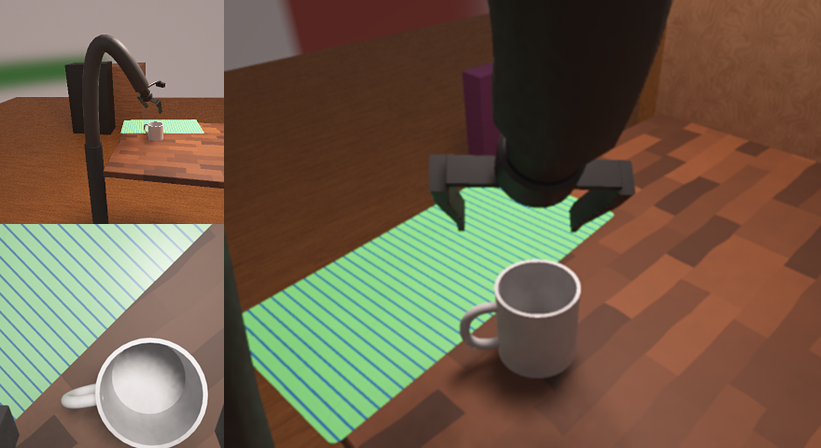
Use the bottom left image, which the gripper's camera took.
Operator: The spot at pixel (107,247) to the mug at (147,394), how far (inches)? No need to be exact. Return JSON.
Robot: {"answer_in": 6}
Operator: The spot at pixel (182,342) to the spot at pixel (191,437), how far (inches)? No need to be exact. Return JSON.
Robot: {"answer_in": 4}
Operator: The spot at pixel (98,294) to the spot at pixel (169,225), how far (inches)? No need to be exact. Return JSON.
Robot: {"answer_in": 4}
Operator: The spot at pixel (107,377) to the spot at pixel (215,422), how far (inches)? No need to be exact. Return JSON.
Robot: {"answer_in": 5}
